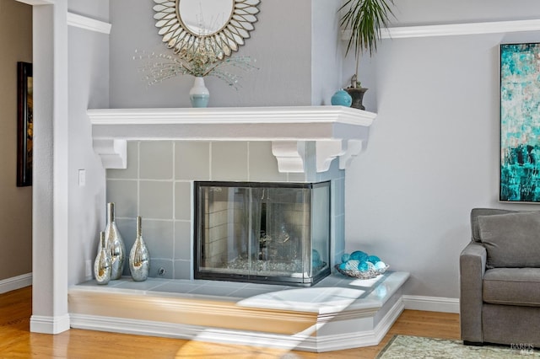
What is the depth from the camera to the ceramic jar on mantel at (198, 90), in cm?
462.3
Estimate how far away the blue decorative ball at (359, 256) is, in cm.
502.0
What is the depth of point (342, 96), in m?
4.652
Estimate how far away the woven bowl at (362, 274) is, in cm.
490.6
